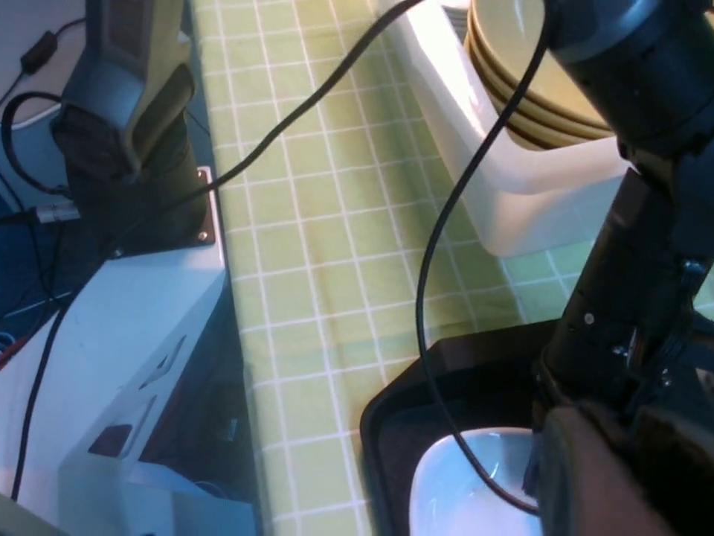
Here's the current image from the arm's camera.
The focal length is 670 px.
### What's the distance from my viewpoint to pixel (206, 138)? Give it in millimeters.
604

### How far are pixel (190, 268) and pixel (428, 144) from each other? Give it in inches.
8.7

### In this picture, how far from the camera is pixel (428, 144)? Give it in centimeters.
57.0

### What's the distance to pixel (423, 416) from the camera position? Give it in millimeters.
446

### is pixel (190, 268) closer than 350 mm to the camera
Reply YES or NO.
NO.

